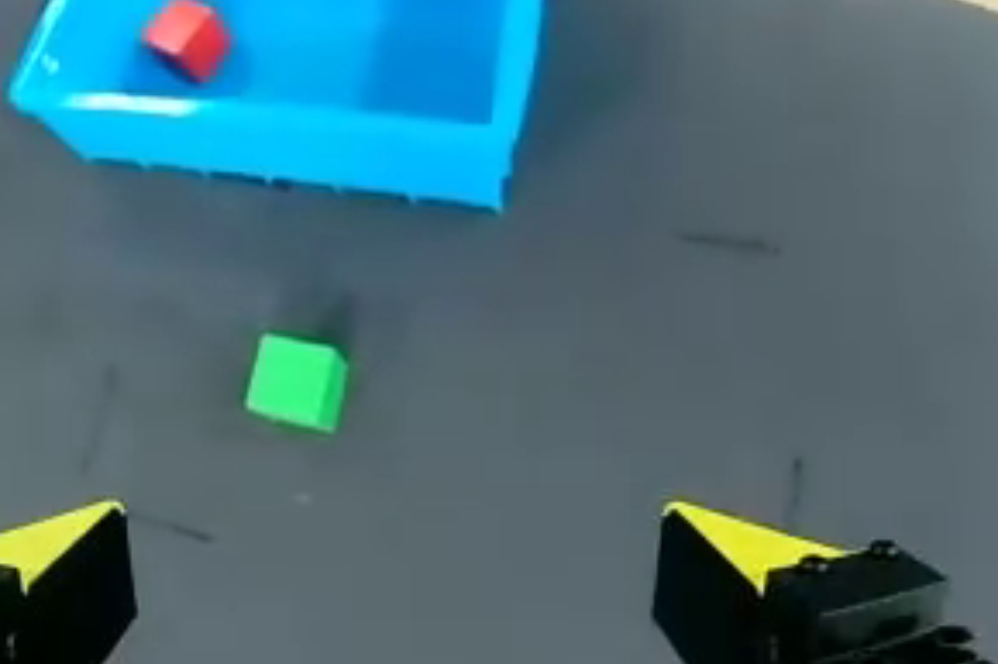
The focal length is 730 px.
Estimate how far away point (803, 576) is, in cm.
7.6
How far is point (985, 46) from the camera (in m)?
0.311
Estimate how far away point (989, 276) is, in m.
0.272
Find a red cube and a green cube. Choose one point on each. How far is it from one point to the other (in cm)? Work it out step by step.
Red cube: pixel (180, 36), depth ≈ 33.1 cm
Green cube: pixel (290, 383), depth ≈ 27.2 cm
Difference in the image plane ≈ 17.1 cm
Depth difference = 33.1 - 27.2 = 5.9 cm
Straight-line distance = √(difference in the image plane² + depth difference²) = √(17.1² + 5.9²) = 18.1 cm
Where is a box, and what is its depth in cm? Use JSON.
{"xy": [407, 153], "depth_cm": 27.1}
